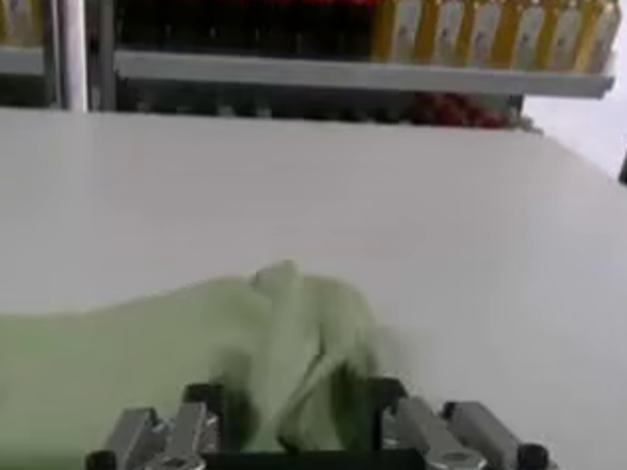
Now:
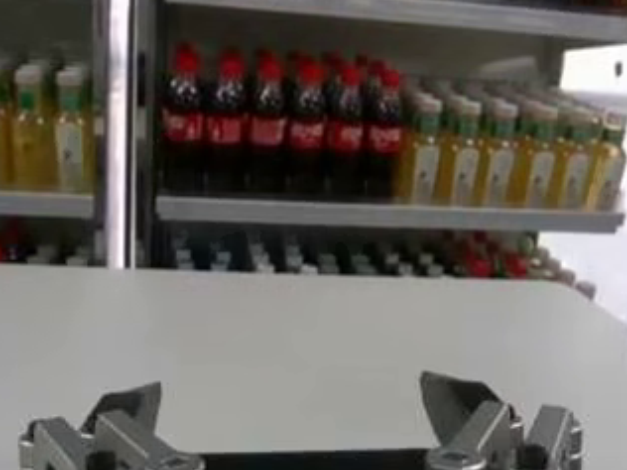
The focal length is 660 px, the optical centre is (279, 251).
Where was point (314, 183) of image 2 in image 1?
[286, 39]
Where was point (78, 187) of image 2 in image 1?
[27, 40]
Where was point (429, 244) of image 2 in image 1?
[408, 111]
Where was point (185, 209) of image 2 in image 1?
[146, 65]
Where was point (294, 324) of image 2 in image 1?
[246, 168]
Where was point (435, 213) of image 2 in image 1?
[415, 73]
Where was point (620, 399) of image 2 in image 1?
[594, 247]
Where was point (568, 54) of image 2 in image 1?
out of view
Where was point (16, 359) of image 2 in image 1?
out of view
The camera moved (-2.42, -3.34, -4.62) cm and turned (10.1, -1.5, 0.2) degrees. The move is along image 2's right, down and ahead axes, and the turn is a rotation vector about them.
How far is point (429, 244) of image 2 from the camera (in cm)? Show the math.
In image 1: (408, 111)
Lens distortion: small
Corrected for the turn = (408, 111) rotated by (-10.1, 1.5, -0.2) degrees = (423, 228)
Disparity in y = 228 − 244 = -16 px
Pixels from centre = 228 − 251 = -23 px
Depth = (focal length × move down − pixels from centre × move ahead) / disparity = (660 × (-3.34) − (-23) × (-4.62)) / (-16) = (-2204.4 − 106.26) / (-16) = -2310.66 / (-16) = 144.4 cm
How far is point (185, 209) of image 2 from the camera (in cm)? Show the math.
In image 1: (146, 65)
Lens distortion: small
Corrected for the turn = (146, 65) rotated by (-10.1, 1.5, -0.2) degrees = (168, 187)
Disparity in y = 187 − 209 = -22 px
Pixels from centre = 187 − 251 = -64 px
Depth = (focal length × move down − pixels from centre × move ahead) / disparity = (660 × (-3.34) − (-64) × (-4.62)) / (-22) = (-2204.4 − 295.68) / (-22) = -2500.08 / (-22) = 113.6 cm
